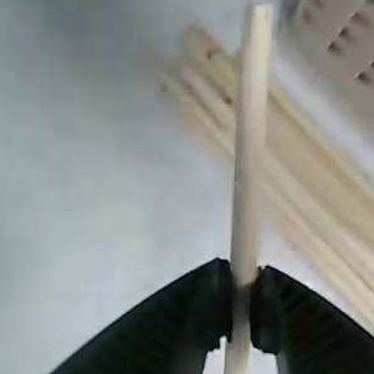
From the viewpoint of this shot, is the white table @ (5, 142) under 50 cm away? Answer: Yes
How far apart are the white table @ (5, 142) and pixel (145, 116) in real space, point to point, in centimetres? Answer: Around 5.4 cm
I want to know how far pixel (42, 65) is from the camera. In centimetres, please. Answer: Around 23.1 cm
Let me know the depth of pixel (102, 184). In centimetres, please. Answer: Around 23.0 cm
